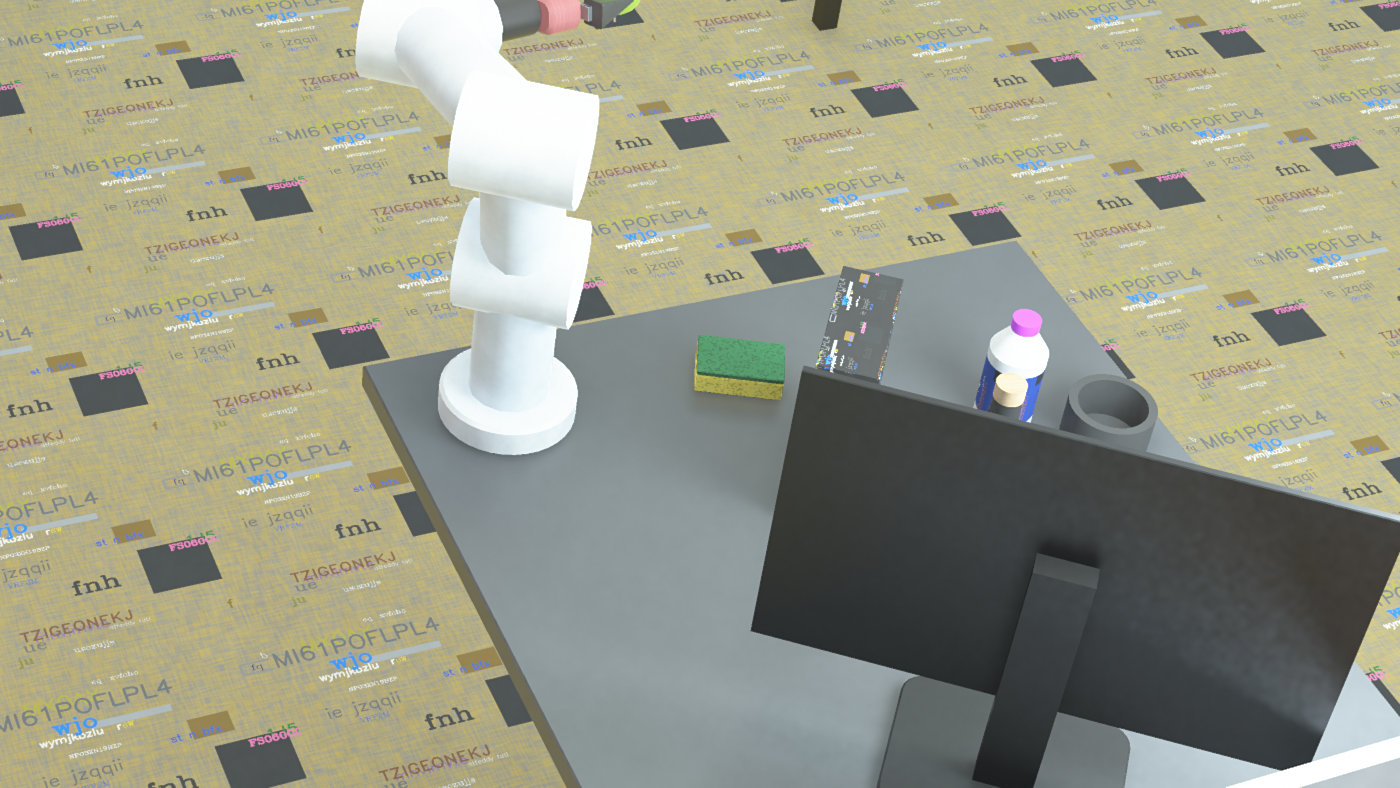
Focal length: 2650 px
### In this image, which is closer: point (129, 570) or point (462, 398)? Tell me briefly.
Point (462, 398) is closer to the camera.

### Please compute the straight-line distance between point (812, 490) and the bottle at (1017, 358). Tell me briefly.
Just about 52 cm.

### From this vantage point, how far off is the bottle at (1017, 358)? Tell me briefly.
Approximately 273 cm.

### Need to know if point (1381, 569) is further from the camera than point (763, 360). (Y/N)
N

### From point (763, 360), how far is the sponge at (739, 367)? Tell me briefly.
Approximately 3 cm.

